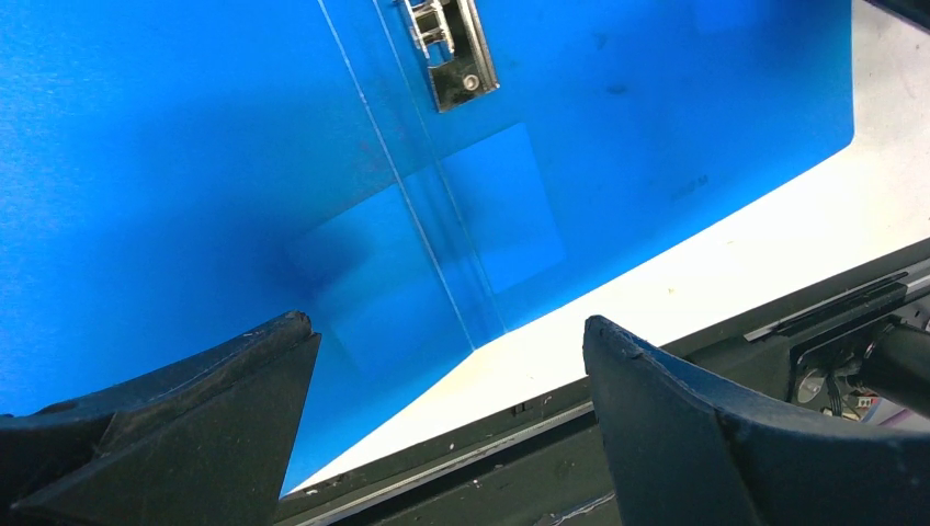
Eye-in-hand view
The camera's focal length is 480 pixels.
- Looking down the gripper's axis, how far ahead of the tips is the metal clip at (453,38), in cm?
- Around 9.9 cm forward.
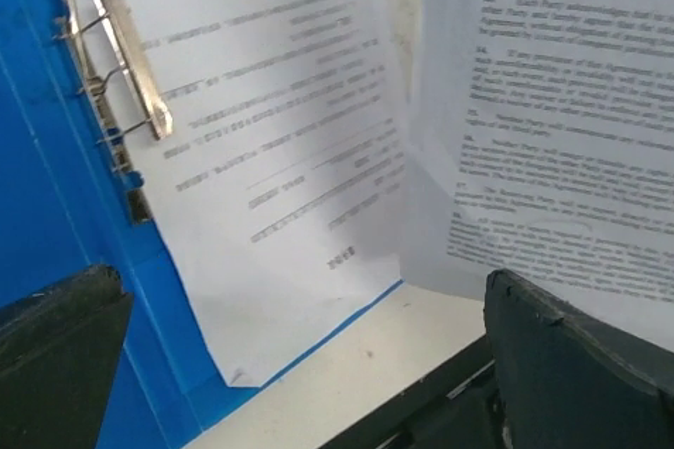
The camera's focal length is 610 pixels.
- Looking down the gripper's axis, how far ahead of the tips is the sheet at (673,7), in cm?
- Around 10.6 cm forward.
